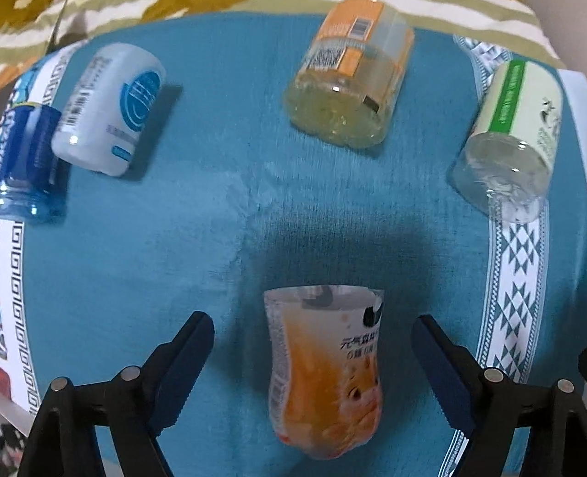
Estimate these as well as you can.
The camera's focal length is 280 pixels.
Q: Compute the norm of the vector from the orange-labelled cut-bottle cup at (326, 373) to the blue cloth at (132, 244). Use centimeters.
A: 14.6 cm
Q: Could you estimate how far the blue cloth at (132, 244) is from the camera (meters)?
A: 0.169 m
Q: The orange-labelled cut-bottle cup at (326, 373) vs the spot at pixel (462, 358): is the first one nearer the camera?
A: no
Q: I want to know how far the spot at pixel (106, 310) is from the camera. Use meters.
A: 0.167 m
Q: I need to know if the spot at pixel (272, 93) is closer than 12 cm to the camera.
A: no
